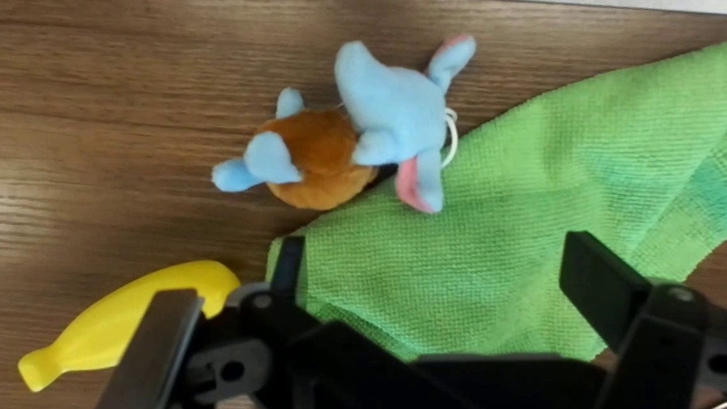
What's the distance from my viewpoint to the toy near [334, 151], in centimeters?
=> Approx. 18.1 centimeters
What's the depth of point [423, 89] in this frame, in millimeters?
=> Approx. 184 millimeters
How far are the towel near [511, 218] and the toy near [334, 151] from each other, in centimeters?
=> Approx. 8.1 centimeters
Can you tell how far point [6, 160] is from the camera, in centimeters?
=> Approx. 21.7 centimeters
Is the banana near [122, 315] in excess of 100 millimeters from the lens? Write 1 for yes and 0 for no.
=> 1
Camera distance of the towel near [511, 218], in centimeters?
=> Approx. 20.1 centimeters
